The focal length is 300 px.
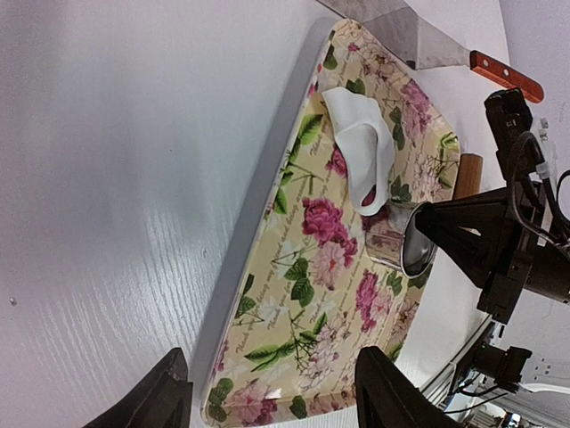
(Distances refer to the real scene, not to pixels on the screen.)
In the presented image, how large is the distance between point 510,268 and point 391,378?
14.1cm

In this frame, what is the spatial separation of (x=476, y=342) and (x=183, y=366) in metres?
0.64

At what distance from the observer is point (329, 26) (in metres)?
0.19

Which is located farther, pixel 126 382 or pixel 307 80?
pixel 307 80

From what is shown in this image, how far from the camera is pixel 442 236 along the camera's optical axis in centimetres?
21.5

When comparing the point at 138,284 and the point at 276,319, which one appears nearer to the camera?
the point at 138,284

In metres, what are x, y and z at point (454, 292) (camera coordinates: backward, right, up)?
(-0.378, 0.257, -0.121)

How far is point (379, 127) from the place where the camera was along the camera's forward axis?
0.688 ft

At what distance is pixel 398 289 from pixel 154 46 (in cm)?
28.3

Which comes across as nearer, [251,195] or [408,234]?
[251,195]

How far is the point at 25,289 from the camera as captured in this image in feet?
0.36

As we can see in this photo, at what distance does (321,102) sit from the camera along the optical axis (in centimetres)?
19.0

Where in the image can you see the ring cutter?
[402,239]

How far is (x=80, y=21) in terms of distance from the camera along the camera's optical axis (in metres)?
0.11

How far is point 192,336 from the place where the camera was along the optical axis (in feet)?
0.54

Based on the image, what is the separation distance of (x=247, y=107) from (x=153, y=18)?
2.87 inches

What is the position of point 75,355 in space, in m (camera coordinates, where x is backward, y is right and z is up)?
(-0.126, -0.110, -0.080)

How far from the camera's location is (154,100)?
13.6 centimetres
